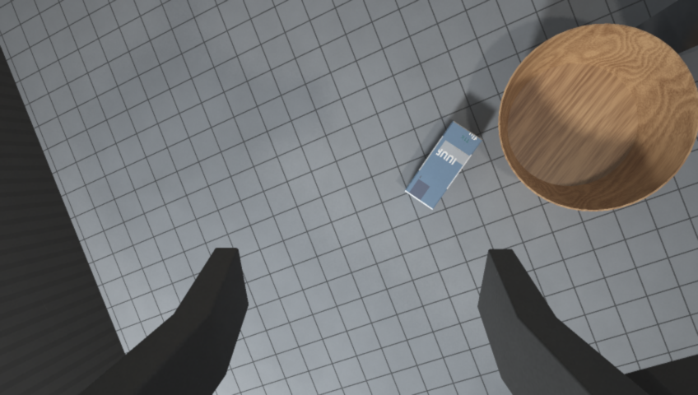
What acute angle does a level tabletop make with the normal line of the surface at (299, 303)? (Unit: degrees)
90
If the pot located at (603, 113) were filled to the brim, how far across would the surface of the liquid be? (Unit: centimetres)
11.9
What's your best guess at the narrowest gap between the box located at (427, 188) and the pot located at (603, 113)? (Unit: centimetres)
1.5
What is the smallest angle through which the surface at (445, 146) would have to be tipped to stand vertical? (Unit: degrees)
90
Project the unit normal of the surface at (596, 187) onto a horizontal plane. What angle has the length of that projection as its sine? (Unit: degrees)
72
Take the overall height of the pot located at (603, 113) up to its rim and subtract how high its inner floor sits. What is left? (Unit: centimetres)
4.4
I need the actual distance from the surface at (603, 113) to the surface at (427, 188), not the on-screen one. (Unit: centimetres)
14.1
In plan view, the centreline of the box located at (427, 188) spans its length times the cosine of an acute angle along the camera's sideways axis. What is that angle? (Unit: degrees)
56
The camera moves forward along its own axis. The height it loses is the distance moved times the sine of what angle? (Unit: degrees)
79
